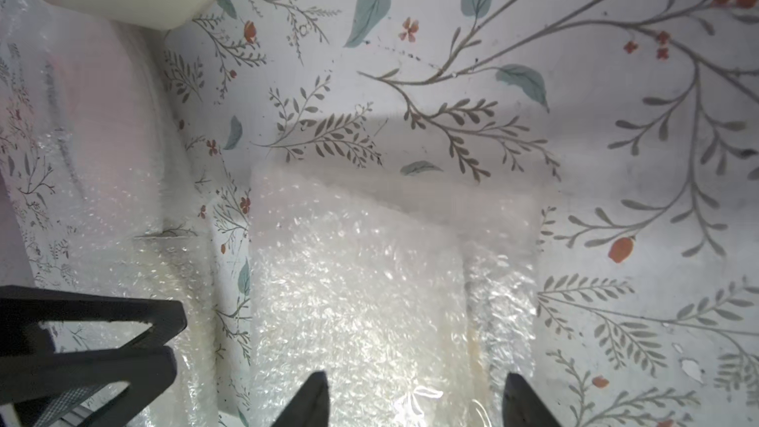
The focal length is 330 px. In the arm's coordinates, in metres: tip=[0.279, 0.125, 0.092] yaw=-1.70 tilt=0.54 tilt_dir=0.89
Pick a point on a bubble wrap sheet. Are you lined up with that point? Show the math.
Bubble wrap sheet: pixel (102, 117)
Going straight down, the gripper lands at: (494, 280)
Offset right in the image ≈ -0.301 m
Offset up in the image ≈ 0.080 m
Image right, in the arm's axes = (cos(yaw), sin(yaw)) = (cos(-1.70), sin(-1.70)) = (-0.129, -0.992)
Image up, in the arm's axes = (-sin(yaw), cos(yaw)) = (0.992, -0.129)
Move = offset right × image right + offset up × image up = -0.301 × (-0.129, -0.992) + 0.080 × (0.992, -0.129) = (0.118, 0.288) m
New position = tip + move = (0.279, 0.125) + (0.118, 0.288) = (0.397, 0.413) m
Distance to move = √(0.118² + 0.288²) = 0.311 m
Lined up (within 0.02 m)? 0.311 ≥ 0.02, so no
